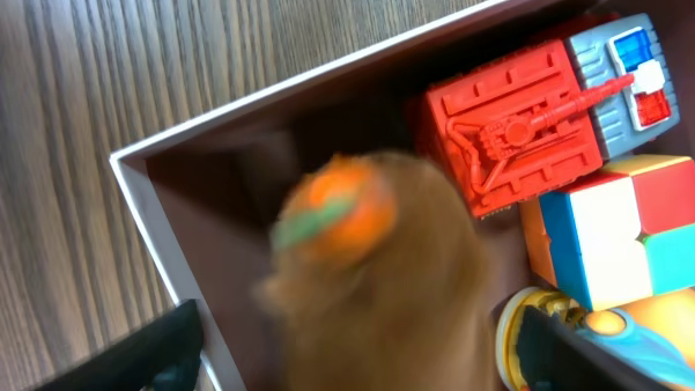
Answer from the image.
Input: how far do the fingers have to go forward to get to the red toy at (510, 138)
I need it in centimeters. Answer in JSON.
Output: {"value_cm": 4.4}
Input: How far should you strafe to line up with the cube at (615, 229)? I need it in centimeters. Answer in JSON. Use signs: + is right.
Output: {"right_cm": 9.5}
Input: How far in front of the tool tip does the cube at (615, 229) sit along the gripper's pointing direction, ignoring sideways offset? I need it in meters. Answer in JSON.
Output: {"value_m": 0.051}
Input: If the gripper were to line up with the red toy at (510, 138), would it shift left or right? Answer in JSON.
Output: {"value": "right"}
